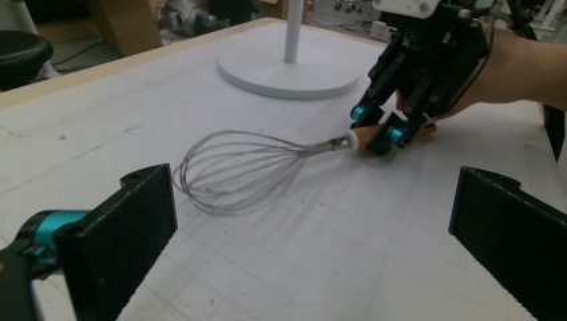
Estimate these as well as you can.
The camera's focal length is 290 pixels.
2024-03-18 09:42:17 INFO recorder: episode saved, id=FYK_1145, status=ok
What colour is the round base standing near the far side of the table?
The round base is white.

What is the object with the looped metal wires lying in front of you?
It is a whisk.

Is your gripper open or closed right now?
It's open.

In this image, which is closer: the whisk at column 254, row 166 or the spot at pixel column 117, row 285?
The spot at pixel column 117, row 285 is nearer the lens.

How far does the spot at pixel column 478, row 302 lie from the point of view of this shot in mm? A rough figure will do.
173 mm, roughly.

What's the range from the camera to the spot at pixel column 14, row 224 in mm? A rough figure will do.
Close to 188 mm.

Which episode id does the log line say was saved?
FYK_1145

